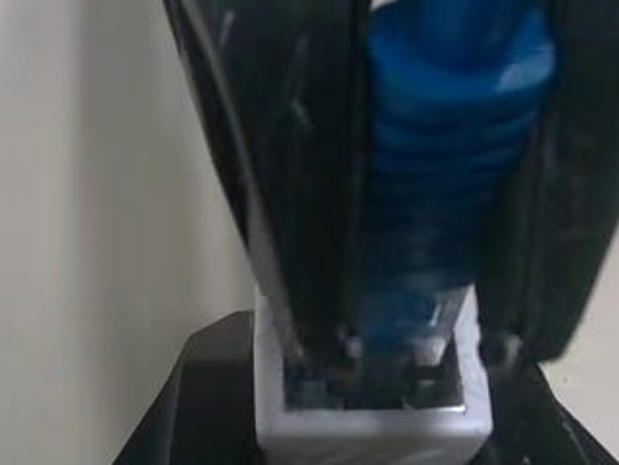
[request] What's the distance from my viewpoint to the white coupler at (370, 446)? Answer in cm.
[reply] Around 6.6cm.
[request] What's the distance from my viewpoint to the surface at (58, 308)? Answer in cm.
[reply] Around 10.1cm.
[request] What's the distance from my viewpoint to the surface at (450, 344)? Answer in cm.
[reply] Around 6.8cm.
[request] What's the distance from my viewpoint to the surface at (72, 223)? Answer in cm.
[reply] Around 10.9cm.
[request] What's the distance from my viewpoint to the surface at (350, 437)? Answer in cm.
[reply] Around 6.5cm.
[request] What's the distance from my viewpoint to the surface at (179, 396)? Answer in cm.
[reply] Around 6.9cm.
